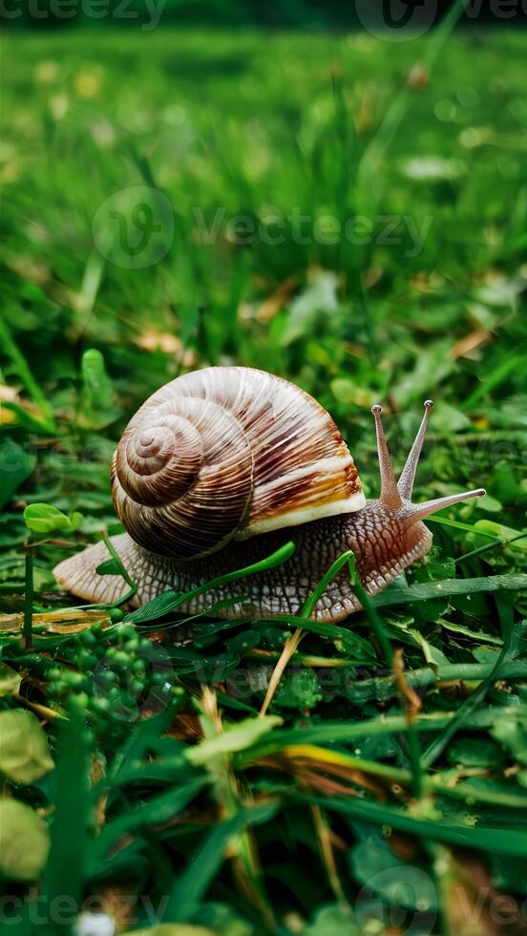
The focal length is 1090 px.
Let me know the depth of the brown striped shell located at (x=228, y=462).
1) 174 millimetres
2) 360 millimetres
=> 1
Estimate the brown striped shell located at (x=228, y=462)'s real width, not how big it looks in the image.
1) 66 millimetres
2) 38 millimetres
=> 2
